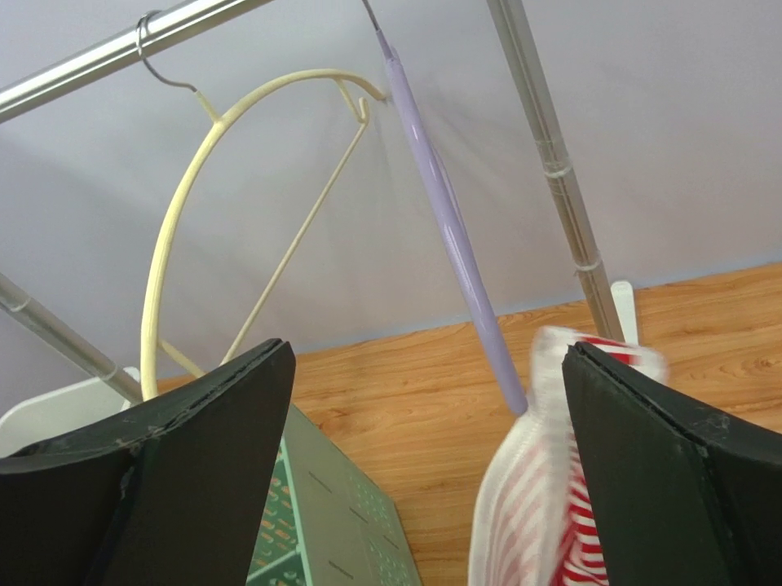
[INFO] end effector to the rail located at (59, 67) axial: 264 mm
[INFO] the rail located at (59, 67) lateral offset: left 253 mm
